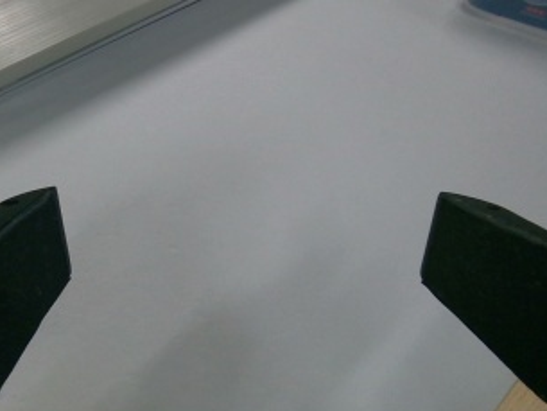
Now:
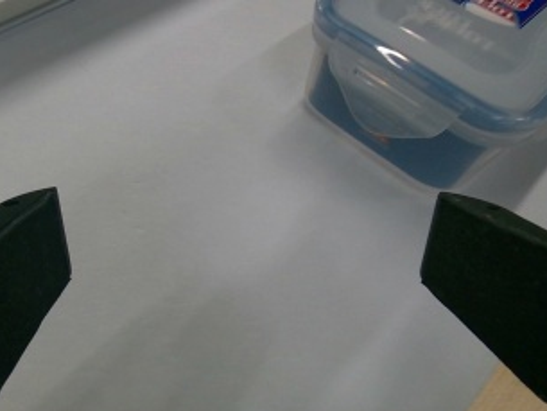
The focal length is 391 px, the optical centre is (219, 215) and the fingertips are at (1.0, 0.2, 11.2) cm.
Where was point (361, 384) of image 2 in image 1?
[371, 396]
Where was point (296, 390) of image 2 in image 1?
[307, 400]
